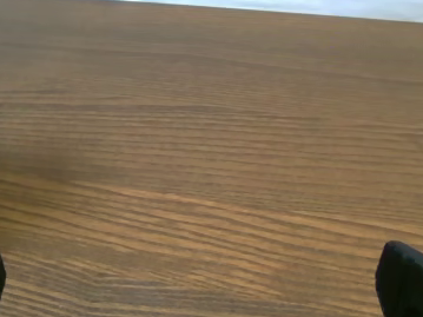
**Question:** Which is nearer in depth, the spot at x=82, y=45 or the spot at x=125, y=135? Format: JSON
**Answer:** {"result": "spot at x=125, y=135"}

**Question:** Kindly provide the distance between the spot at x=82, y=45 and the spot at x=193, y=173. [meters] Format: JSON
**Answer:** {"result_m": 0.266}

**Question:** Between the spot at x=193, y=173 and the spot at x=349, y=7, which is further from where the shot was taken? Format: JSON
**Answer:** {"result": "spot at x=349, y=7"}

**Question:** As seen in the photo, which lies farther from the camera: the spot at x=145, y=195 or the spot at x=283, y=123? Format: JSON
**Answer:** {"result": "spot at x=283, y=123"}

**Question:** How much distance separates the camera from the spot at x=145, y=173, in meters? Format: JSON
**Answer:** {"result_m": 0.314}

**Question:** how far is it the spot at x=125, y=135 to the spot at x=145, y=195
[meters] Format: JSON
**Answer:** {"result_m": 0.076}

**Question:** Please estimate how far the spot at x=283, y=123 lies from the spot at x=145, y=173. [meters] Format: JSON
**Answer:** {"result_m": 0.142}

